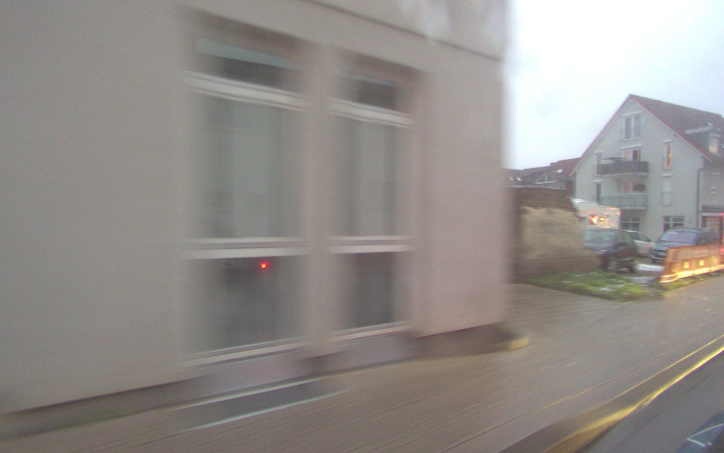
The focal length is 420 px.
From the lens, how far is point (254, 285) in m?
3.90

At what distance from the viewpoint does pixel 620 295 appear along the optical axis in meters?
9.05

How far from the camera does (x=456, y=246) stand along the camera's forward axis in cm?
460

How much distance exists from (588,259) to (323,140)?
1049 cm

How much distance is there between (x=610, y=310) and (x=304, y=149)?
6690mm

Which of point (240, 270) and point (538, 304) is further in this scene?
point (538, 304)

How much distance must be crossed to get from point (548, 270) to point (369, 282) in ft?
26.4

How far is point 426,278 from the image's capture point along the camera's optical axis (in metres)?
4.37

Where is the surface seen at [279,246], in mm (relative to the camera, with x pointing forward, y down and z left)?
(3739, 169, 735)

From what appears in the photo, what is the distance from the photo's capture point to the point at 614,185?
38002 millimetres

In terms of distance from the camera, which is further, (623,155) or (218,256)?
(623,155)

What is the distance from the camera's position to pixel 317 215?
146 inches

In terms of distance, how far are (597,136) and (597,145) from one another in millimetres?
864

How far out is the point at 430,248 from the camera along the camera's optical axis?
4409 mm

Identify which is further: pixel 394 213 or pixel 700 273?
pixel 700 273

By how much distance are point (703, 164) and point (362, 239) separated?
125 feet

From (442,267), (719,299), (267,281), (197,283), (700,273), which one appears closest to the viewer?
(197,283)

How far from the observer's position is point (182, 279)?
10.1ft

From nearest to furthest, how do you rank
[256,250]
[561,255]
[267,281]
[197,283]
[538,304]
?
1. [197,283]
2. [256,250]
3. [267,281]
4. [538,304]
5. [561,255]

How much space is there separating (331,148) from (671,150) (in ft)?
131

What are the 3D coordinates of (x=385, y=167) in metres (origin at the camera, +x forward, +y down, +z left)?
(4.56, -0.62, -0.26)

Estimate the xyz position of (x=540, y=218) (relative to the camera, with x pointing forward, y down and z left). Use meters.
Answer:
(10.86, -0.19, -4.64)

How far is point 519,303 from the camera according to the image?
797cm
